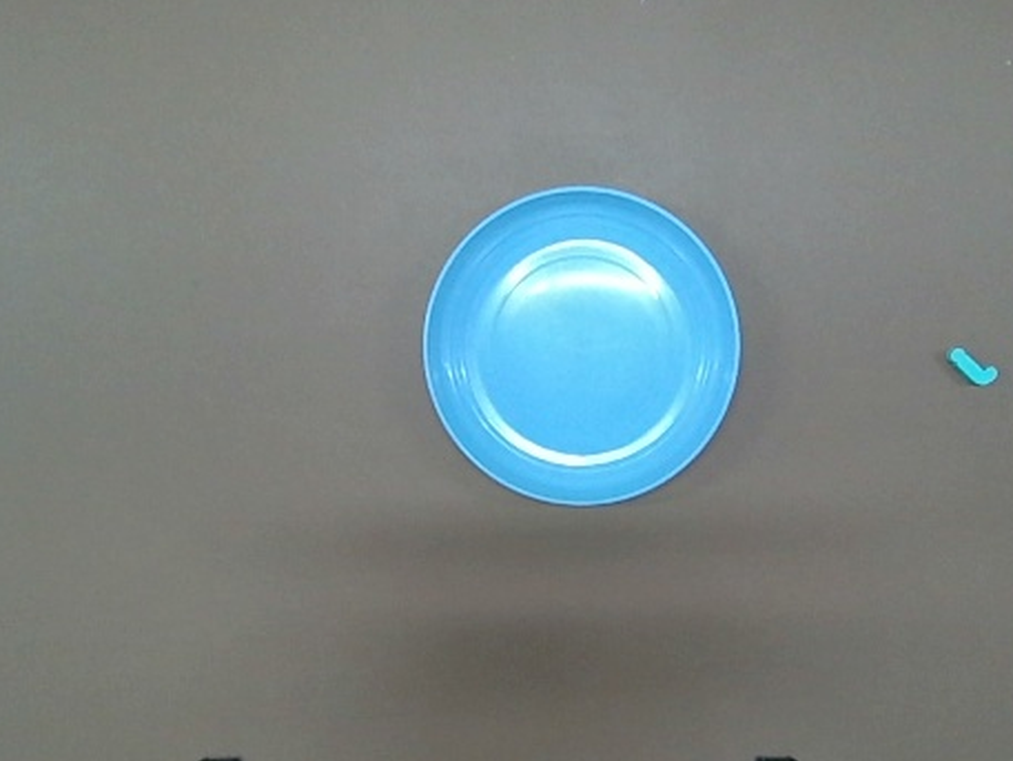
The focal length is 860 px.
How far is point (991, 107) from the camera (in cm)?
53.1
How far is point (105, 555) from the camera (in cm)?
58.7
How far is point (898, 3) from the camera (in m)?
0.524
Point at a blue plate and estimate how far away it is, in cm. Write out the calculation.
Position in the image: (586, 345)
Edges: (422, 347), (741, 347)
Size in the image = 741 − 422 = 319 px
Real size ≈ 19.8 cm
Depth = focal length × real size ÷ size in the image = 860 × 19.8 ÷ 319 = 53.4 cm
